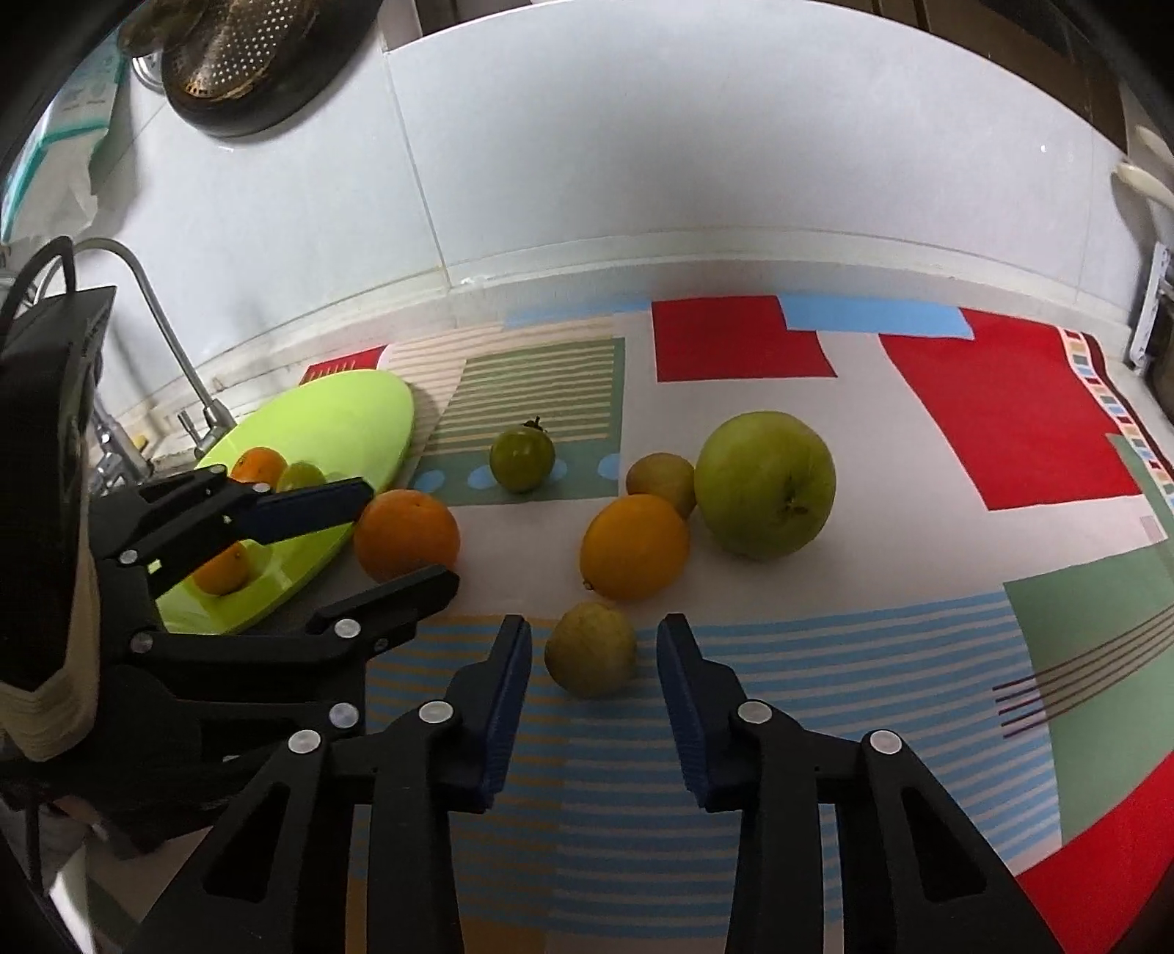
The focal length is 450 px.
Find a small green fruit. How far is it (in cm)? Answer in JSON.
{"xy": [588, 654], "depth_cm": 11.7}
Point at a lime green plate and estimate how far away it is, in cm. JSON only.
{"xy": [348, 422], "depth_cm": 24.9}
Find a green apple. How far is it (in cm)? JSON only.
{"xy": [764, 481], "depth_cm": 12.7}
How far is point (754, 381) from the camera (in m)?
0.227
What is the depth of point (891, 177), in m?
0.200
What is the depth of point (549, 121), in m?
0.209
